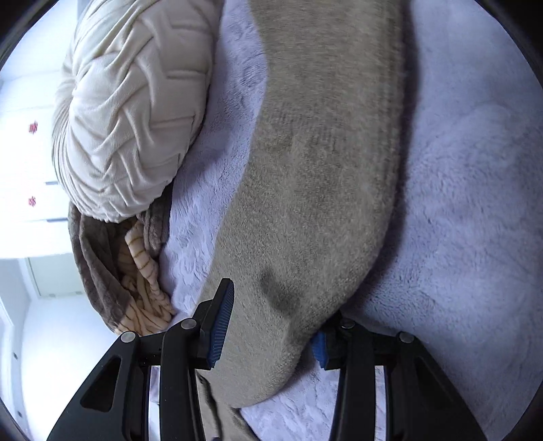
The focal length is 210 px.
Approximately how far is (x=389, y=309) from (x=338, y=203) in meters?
0.051

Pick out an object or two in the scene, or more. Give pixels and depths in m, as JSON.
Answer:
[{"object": "outstretched sleeve", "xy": [305, 203], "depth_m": 0.092}]

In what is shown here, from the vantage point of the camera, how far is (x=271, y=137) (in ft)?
0.332

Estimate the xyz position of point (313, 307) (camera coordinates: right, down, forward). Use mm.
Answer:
(21, 34, 87)

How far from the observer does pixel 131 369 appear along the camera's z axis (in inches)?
1.88

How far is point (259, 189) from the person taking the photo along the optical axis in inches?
4.51

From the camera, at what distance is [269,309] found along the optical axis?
0.119m

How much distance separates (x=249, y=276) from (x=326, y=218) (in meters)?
0.067

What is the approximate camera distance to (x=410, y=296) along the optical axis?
2.62 inches

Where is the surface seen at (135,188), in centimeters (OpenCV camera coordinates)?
(-10.9, -3.5, 14.6)

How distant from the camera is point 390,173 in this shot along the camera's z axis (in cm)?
6.2

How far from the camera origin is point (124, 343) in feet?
0.192

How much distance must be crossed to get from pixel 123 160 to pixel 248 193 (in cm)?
9.7

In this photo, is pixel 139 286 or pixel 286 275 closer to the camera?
pixel 286 275

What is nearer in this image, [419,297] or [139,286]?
[419,297]

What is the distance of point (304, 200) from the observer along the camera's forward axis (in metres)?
0.092

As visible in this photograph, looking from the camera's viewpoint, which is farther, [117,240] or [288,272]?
[117,240]

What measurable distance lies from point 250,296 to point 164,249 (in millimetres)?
194
